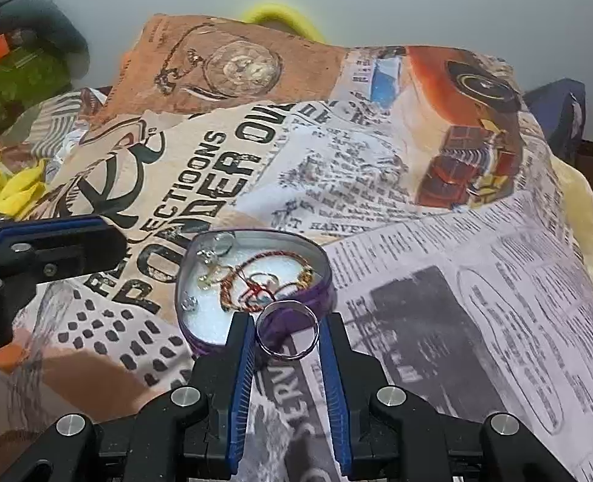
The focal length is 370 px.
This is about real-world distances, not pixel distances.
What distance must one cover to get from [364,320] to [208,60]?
514 millimetres

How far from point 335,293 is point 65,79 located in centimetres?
181.1

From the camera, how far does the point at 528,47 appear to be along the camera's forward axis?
1.096m

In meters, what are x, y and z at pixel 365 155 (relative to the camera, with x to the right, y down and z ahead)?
(0.068, -0.083, 0.358)

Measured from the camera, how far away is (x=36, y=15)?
1.061 meters

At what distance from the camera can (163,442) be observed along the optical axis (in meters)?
0.063

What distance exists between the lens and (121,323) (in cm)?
22.5

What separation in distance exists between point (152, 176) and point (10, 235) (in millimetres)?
241

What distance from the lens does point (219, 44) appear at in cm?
57.6

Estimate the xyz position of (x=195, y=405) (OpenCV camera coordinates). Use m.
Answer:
(-0.022, 0.036, 0.074)

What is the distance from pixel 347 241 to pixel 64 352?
0.708 feet

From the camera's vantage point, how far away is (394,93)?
58.6cm

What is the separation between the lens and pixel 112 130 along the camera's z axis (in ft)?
1.726

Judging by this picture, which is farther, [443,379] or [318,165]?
[318,165]

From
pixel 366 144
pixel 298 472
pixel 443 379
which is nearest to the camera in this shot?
pixel 298 472

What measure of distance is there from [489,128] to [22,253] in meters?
0.557

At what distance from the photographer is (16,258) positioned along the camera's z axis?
0.303ft

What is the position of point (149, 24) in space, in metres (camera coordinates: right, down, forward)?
(-0.287, -0.429, 0.612)

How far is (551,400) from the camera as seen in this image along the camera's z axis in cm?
17.2

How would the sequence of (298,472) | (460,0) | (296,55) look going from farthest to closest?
(460,0), (296,55), (298,472)

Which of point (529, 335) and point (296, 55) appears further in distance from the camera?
point (296, 55)

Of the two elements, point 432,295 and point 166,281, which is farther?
point 166,281

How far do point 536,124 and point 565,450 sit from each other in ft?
1.700
